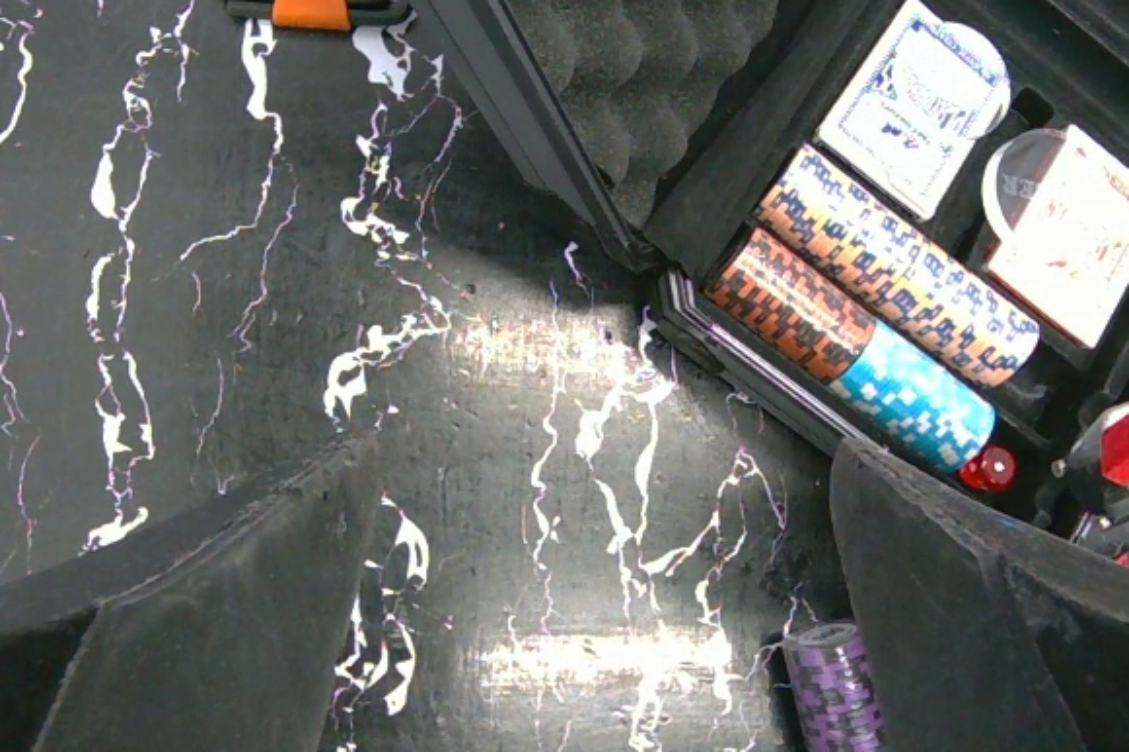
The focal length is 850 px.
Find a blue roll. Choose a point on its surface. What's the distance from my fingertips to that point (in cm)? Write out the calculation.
Where the fingertips would meet: pixel (600, 453), depth ~ 14.9 cm
Blue roll: pixel (929, 412), depth ~ 35.6 cm
Ahead = object depth - fingertip depth = 35.6 - 14.9 = 20.7 cm
Right of the fingertips ~ 13.6 cm
Down from the fingertips ~ 0.7 cm
Straight-line distance = sqrt(ahead**2 + right**2 + down**2) = sqrt(20.7**2 + 13.6**2 + 0.7**2) = 24.8 cm
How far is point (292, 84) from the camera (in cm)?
36.4
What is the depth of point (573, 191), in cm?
29.0
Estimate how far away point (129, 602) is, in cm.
7.5
